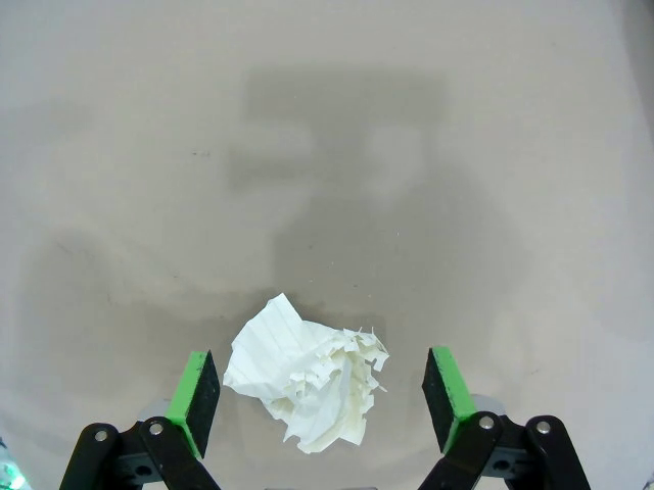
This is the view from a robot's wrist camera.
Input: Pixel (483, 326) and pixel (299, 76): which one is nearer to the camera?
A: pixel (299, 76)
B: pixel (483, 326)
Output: A
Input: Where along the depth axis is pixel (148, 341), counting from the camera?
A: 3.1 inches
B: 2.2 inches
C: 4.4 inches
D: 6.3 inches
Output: D
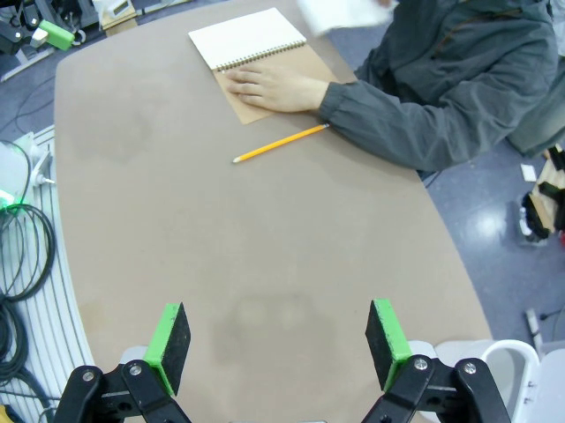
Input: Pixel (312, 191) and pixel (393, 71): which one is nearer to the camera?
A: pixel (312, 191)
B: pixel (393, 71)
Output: A
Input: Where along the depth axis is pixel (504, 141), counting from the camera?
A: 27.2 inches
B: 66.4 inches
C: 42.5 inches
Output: B
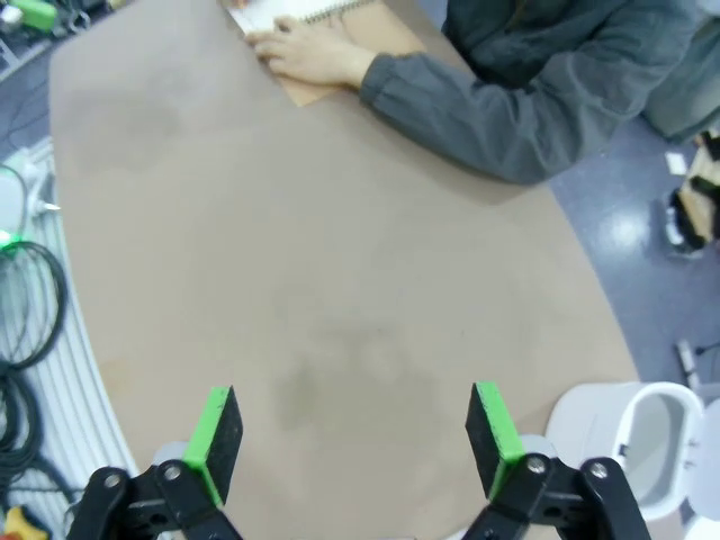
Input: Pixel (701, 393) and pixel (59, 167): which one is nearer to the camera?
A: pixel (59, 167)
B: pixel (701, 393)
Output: A
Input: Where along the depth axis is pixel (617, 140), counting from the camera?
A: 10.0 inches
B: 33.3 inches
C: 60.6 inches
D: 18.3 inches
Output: C
